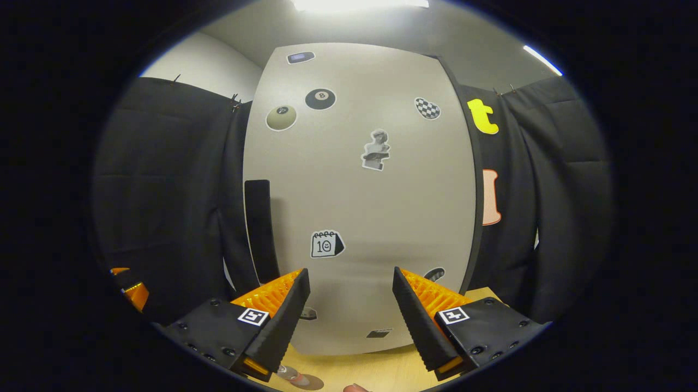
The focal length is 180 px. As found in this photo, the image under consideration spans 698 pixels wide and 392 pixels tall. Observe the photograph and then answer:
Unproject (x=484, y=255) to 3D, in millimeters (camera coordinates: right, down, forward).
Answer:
(684, 317, 653)

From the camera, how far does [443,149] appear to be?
0.244m

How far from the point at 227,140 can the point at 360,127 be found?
0.404 m

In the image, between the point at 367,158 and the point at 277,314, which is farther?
the point at 367,158

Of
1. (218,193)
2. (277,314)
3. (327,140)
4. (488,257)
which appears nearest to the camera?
(277,314)

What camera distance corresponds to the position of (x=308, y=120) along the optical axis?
0.736 ft

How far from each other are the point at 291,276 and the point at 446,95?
1.315ft

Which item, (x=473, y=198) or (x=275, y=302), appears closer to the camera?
(x=275, y=302)

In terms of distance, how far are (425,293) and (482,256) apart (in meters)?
0.872

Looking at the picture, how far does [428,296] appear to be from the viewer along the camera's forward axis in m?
0.093

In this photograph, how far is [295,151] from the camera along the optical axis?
22.5cm

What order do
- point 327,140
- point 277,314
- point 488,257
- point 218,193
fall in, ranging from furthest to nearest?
point 488,257
point 218,193
point 327,140
point 277,314

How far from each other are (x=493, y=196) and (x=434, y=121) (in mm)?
706

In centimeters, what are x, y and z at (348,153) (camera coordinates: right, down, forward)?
(-0.2, -7.2, 23.2)

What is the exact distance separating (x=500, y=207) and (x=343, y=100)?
0.886 meters

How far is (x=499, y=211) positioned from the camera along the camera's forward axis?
0.634 m

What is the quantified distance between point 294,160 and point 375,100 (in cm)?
16.3

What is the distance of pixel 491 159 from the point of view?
2.127 feet

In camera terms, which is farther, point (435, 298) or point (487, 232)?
point (487, 232)

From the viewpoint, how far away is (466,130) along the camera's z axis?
0.245 meters

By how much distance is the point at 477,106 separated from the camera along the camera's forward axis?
66.2 centimetres

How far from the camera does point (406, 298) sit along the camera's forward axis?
4.19 inches

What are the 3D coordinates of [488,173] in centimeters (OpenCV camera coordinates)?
(68.0, -14.6, 65.3)
